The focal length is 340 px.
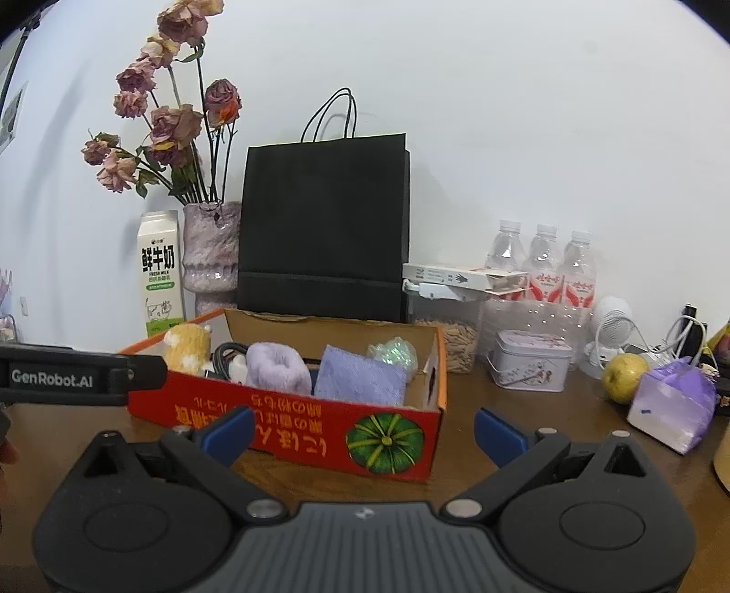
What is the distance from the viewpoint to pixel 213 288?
1.653ft

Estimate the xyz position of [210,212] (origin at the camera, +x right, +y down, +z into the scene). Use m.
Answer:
(-0.246, -0.183, 0.471)

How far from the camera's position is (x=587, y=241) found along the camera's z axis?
441mm

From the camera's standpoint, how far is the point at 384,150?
40.0 cm

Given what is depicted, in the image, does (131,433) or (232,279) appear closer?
(131,433)

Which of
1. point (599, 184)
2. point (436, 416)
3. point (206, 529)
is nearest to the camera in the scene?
point (206, 529)

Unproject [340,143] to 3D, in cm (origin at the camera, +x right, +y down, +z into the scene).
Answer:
(-3.6, -25.8, 41.9)

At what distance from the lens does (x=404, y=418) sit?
0.23 metres

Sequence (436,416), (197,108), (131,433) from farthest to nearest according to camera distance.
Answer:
(197,108) → (131,433) → (436,416)

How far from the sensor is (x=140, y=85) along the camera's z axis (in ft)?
1.04

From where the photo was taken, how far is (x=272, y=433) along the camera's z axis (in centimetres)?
26.3

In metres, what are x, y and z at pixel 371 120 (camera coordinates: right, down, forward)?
(0.008, -0.355, 0.499)

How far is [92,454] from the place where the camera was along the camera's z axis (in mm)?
62

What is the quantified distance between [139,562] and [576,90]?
0.70m

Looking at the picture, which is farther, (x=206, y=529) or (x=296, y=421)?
(x=296, y=421)

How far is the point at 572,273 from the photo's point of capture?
45.4 cm

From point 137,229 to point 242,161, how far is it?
0.34 meters

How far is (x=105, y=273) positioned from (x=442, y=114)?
905 mm

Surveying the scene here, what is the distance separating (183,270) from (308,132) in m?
0.33

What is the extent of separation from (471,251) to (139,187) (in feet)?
1.85

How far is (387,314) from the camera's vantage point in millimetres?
458

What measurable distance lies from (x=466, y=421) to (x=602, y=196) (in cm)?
44.5
